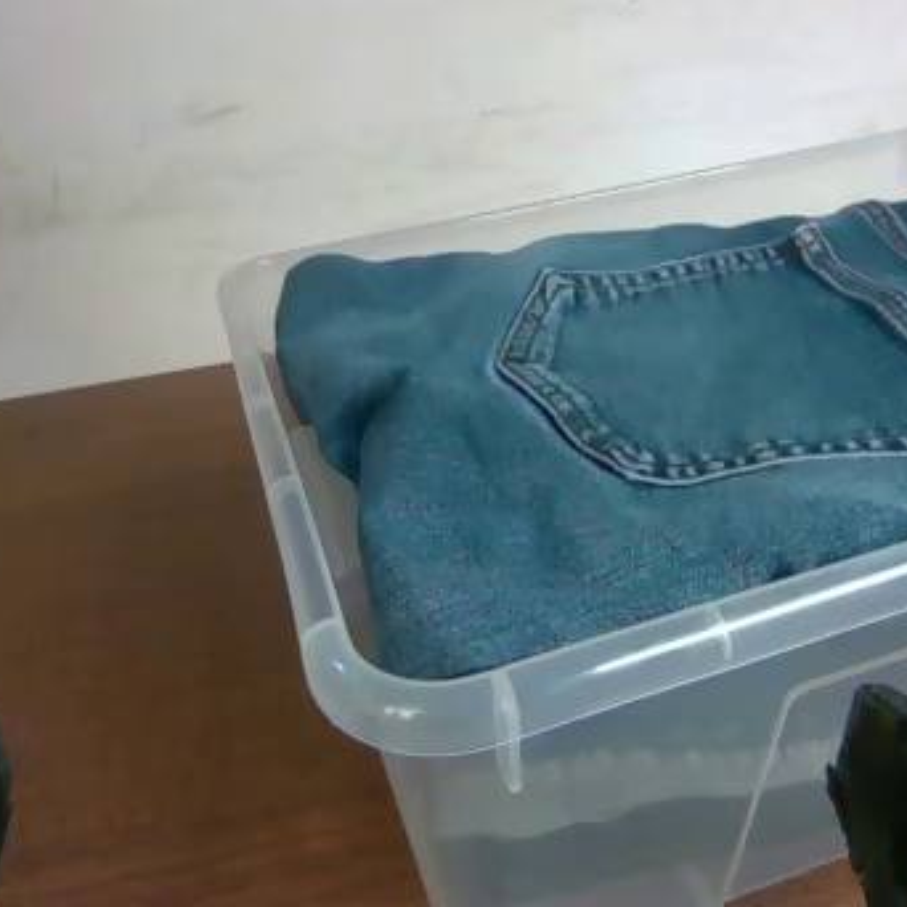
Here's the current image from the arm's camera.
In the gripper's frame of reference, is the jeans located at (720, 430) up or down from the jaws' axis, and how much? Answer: down: 48 mm
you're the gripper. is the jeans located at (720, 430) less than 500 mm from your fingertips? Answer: yep
